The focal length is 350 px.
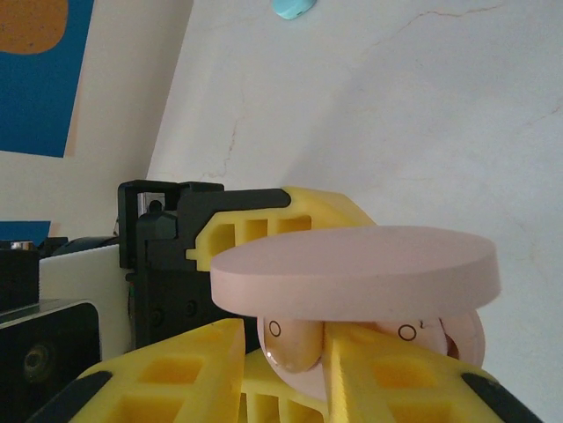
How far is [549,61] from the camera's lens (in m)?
0.28

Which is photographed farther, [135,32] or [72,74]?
[135,32]

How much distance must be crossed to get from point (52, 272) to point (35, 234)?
2.064 feet

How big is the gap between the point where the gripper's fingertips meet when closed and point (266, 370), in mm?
24

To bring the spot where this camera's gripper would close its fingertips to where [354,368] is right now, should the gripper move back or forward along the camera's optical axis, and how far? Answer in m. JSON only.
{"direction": "back", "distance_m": 0.029}

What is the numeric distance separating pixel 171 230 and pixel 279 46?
0.41 m

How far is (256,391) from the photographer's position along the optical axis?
10.6 centimetres

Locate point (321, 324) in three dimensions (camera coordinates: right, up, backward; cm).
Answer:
(1.1, -2.9, -8.9)

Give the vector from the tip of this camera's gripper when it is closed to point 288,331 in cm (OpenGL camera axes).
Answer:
(0.1, 0.2, 0.3)

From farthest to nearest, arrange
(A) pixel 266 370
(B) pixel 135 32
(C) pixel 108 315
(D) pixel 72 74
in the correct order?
(B) pixel 135 32, (D) pixel 72 74, (C) pixel 108 315, (A) pixel 266 370

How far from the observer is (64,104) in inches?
22.27

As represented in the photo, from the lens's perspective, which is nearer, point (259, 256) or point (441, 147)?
point (259, 256)

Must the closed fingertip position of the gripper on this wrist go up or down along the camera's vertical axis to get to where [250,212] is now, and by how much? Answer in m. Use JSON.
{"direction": "up", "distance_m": 0.033}

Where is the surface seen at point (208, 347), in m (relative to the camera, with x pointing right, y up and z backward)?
(-0.015, -0.029, -0.073)

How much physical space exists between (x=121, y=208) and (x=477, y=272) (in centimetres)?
12.6

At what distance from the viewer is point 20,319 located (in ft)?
0.28

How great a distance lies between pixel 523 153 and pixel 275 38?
33.4 cm

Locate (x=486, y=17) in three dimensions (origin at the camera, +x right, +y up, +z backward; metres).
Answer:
(0.189, 0.177, -0.313)

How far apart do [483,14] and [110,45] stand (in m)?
0.55

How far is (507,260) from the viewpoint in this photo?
0.984 feet

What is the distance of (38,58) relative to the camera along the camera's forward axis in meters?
0.51

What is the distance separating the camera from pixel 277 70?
46.6cm

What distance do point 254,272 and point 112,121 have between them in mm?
663

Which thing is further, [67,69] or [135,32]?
[135,32]

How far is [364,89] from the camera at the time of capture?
387 mm

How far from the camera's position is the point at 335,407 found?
0.261 feet

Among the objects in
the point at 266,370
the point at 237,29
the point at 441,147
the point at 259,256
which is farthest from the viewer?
the point at 237,29
